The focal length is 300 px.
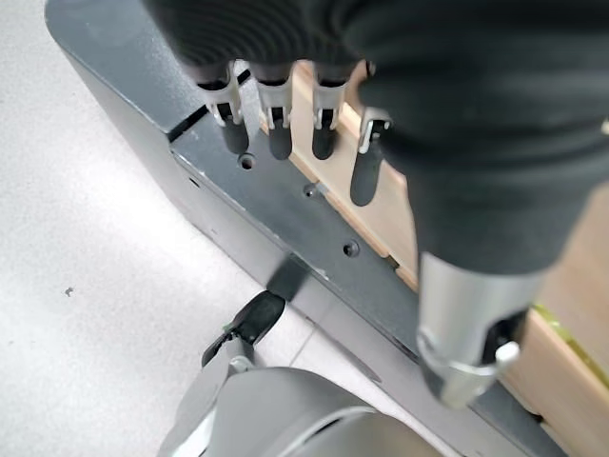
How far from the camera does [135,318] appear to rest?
0.570 meters

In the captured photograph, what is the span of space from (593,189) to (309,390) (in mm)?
146

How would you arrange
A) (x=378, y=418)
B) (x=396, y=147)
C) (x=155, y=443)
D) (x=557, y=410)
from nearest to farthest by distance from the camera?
(x=396, y=147), (x=378, y=418), (x=557, y=410), (x=155, y=443)

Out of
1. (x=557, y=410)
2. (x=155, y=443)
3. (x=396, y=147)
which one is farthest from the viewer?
(x=155, y=443)

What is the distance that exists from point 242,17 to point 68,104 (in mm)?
756

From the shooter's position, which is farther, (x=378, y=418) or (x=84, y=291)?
(x=84, y=291)

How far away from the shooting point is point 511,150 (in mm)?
50

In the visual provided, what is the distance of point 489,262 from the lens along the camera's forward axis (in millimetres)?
64

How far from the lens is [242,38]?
69 mm

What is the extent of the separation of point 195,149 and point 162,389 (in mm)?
534

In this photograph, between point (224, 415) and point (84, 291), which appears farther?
point (84, 291)

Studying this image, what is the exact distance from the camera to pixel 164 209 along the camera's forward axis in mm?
599

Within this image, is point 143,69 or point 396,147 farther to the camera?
point 143,69

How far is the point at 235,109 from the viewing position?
0.144 meters

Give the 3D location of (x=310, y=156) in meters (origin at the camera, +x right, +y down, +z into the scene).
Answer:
(0.000, -0.054, 0.182)

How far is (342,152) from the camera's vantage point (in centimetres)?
16.0

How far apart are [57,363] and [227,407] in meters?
0.545

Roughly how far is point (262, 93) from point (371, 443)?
16.1 cm

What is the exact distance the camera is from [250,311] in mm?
524

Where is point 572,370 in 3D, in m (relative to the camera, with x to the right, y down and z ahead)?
(0.131, 0.063, 0.149)

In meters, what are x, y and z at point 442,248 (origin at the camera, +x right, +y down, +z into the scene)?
(0.030, 0.001, 0.069)

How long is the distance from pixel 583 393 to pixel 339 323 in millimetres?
180

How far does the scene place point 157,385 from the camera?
56.2 centimetres
